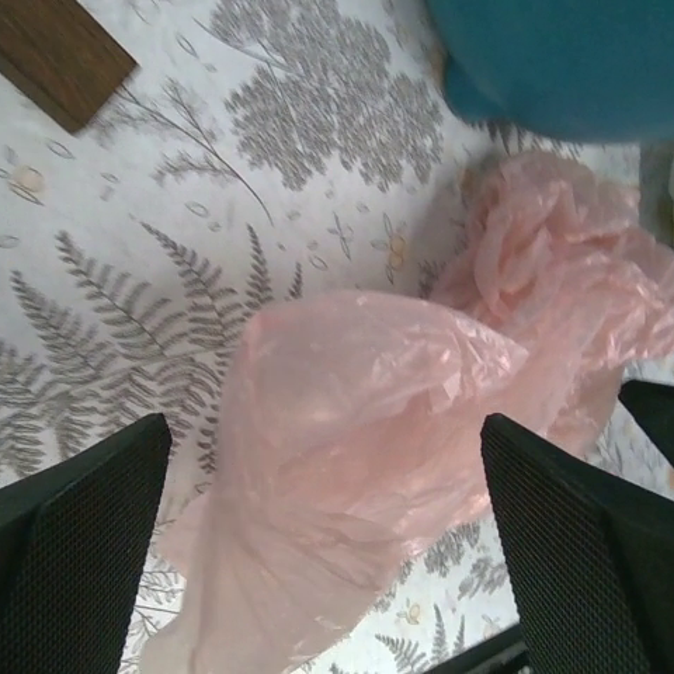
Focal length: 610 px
**Question:** Question for the scene: gripper goes 5 centimeters ahead in its facing direction — is the small brown block still beyond it? Answer yes or no.
**Answer:** yes

**Question:** How far is it from the fingertips to the pink bag at pixel (x=371, y=375)?
**Answer:** approx. 3.8 centimeters

**Question:** I need to line up with the small brown block. How far sideways?
**Answer:** 8.6 centimeters left

